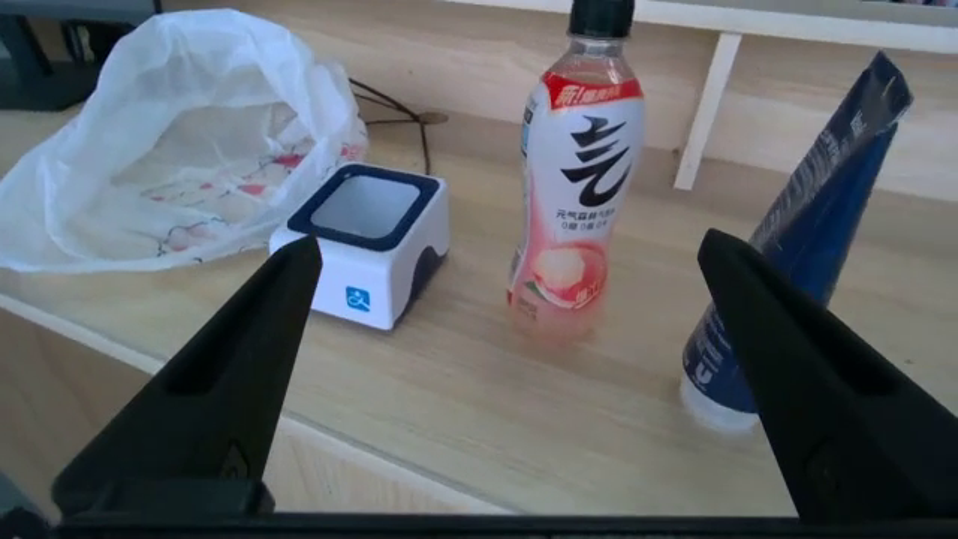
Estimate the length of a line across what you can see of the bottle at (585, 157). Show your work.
Actual span ≈ 6.0 cm
Endpoints: (522, 152), (637, 162)
Span in the image = √((637 − 522)² + (162 − 152)²) = 115 px
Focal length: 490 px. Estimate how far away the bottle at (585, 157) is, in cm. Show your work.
Depth = focal length × actual span ÷ span in the image = 490 × 6.0 ÷ 115 = 25.6 cm
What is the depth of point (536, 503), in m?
0.249
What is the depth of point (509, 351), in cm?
32.9
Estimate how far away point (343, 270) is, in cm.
31.8
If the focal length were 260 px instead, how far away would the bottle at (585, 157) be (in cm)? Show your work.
Depth = focal length × actual span ÷ span in the image = 260 × 6.0 ÷ 115 = 13.6 cm
